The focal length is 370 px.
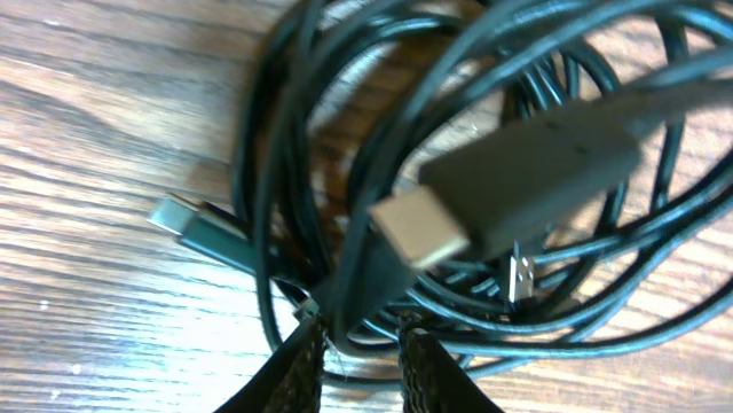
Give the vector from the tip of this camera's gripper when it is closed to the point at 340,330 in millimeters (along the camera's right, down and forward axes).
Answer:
(-5, -5, -8)

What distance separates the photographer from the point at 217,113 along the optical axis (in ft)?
0.318

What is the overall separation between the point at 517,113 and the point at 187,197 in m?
0.096

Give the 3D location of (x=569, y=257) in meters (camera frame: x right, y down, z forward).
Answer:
(0.060, 0.015, 0.110)

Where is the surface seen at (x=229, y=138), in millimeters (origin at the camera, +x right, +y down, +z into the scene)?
(-37, -18, 100)

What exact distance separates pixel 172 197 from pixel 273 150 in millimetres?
36

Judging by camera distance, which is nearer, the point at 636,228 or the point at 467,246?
the point at 467,246

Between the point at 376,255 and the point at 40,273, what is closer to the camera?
the point at 376,255

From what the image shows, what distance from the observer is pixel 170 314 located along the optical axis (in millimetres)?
111

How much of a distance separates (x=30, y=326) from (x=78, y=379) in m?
0.021

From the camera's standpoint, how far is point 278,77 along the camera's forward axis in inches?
3.78

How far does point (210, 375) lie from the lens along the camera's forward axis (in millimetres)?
120

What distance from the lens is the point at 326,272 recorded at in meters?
0.103

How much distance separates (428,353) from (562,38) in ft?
0.226

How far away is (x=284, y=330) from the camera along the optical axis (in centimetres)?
11.9

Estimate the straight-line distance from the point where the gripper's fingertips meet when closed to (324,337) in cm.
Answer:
1.0

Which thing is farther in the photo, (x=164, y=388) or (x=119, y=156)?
(x=164, y=388)

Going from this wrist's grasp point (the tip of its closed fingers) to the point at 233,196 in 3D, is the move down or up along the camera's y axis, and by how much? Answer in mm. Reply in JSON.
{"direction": "up", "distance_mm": 37}

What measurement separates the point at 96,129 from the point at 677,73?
0.128 metres

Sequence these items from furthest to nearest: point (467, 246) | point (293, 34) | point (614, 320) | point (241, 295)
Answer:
point (614, 320) > point (241, 295) > point (293, 34) > point (467, 246)

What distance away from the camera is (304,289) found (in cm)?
10.5

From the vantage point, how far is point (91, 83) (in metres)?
0.089

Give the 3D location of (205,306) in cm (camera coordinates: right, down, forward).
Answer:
(-4.9, 3.0, 11.3)

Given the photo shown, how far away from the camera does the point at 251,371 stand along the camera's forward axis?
0.402 ft

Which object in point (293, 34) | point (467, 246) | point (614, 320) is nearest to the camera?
point (467, 246)

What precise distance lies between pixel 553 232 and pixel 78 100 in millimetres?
144

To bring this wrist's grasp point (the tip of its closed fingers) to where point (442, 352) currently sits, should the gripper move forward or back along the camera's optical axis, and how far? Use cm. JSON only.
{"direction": "back", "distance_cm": 2.0}
